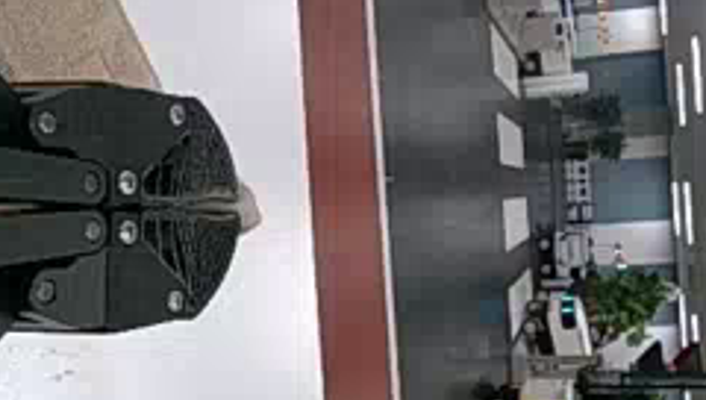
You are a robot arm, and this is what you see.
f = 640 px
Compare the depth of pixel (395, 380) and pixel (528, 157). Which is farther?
pixel (528, 157)
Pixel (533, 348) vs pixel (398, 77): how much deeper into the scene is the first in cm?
351
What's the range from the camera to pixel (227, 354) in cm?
46
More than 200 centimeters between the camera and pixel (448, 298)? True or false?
True
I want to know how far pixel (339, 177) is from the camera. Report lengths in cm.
280
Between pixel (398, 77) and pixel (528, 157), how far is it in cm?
551
